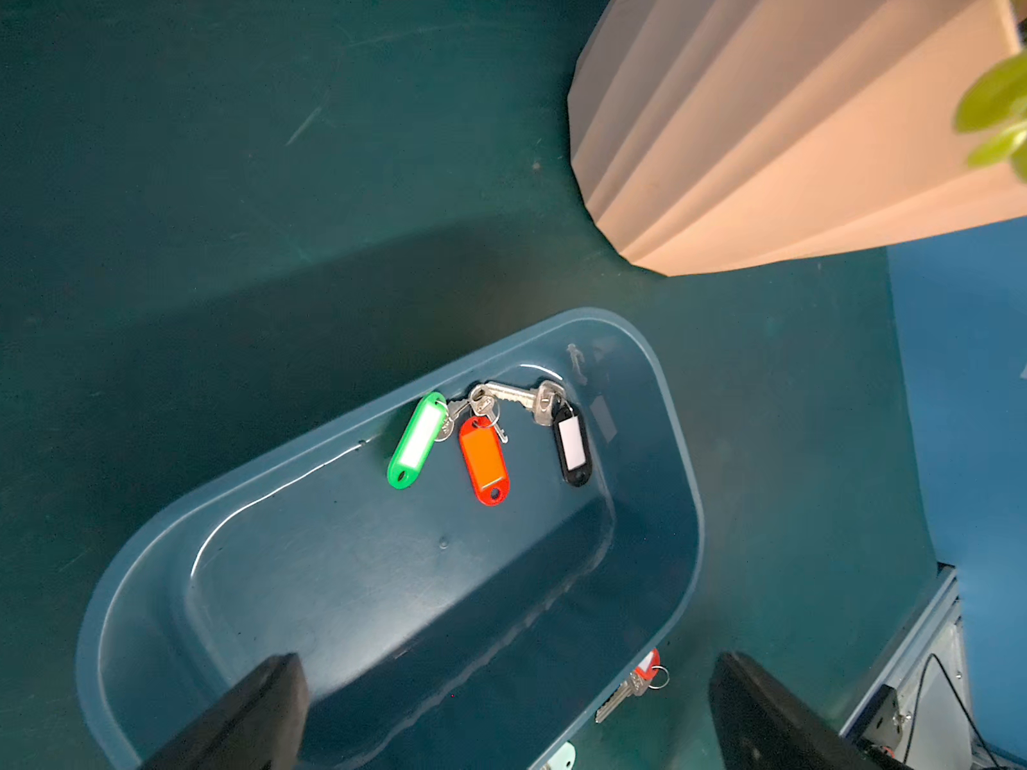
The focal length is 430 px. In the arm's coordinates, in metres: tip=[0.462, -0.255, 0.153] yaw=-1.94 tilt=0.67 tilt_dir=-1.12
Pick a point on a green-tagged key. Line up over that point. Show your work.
Green-tagged key: at (428, 418)
Going straight down, the gripper lands at: (380, 519)
Gap right in the picture ≈ 0.018 m
Gap up in the picture ≈ 0.047 m
Picture right, in the arm's axes = (cos(yaw), sin(yaw)) = (cos(-1.94), sin(-1.94)) = (-0.361, -0.933)
Picture up, in the arm's axes = (-sin(yaw), cos(yaw)) = (0.933, -0.361)
Move = gap right · picture right + gap up · picture up = 0.018 · (-0.361, -0.933) + 0.047 · (0.933, -0.361) = (0.037, -0.034) m
Target = tip + move = (0.462, -0.255) + (0.037, -0.034) = (0.499, -0.289) m
Length of the move = √(0.037² + (-0.034)²) = 0.050 m
Already lined up (within 0.02 m)? 0.050 ≥ 0.02, so no
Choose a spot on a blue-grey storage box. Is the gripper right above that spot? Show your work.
Blue-grey storage box: at (466, 621)
Going straight down, the gripper lands at: (380, 519)
Gap right in the picture ≈ 0.047 m
Gap up in the picture ≈ -0.059 m
Picture right, in the arm's axes = (cos(yaw), sin(yaw)) = (cos(-1.94), sin(-1.94)) = (-0.361, -0.933)
Picture up, in the arm's axes = (-sin(yaw), cos(yaw)) = (0.933, -0.361)
Move = gap right · picture right + gap up · picture up = 0.047 · (-0.361, -0.933) + (-0.059) · (0.933, -0.361) = (-0.072, -0.023) m
Target = tip + move = (0.462, -0.255) + (-0.072, -0.023) = (0.390, -0.278) m
Length of the move = √((-0.072)² + (-0.023)²) = 0.076 m
Lined up (within 0.02 m)? 0.076 ≥ 0.02, so no
